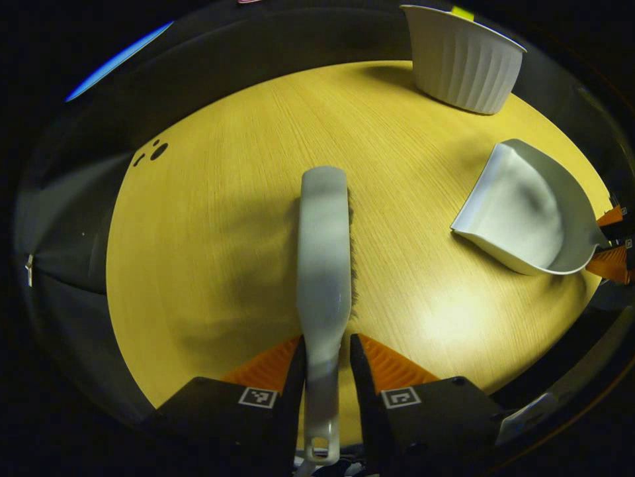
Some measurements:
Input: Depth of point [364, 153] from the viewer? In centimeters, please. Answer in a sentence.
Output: The z-distance from the camera to point [364, 153] is 18.6 cm.
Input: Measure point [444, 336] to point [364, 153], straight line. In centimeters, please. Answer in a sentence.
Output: The straight-line distance between point [444, 336] and point [364, 153] is 19.4 cm.
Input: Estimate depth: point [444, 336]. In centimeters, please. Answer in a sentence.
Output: The distance from the camera to point [444, 336] is 12.1 cm.
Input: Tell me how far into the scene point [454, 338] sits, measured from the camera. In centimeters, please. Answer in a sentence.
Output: Point [454, 338] sits 11.8 cm from the camera.
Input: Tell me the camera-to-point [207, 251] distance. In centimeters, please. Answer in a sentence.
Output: Looking through the camera, point [207, 251] is about 18.1 cm away.
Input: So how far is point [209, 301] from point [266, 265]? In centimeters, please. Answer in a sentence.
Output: The direct distance between point [209, 301] and point [266, 265] works out to 6.8 cm.
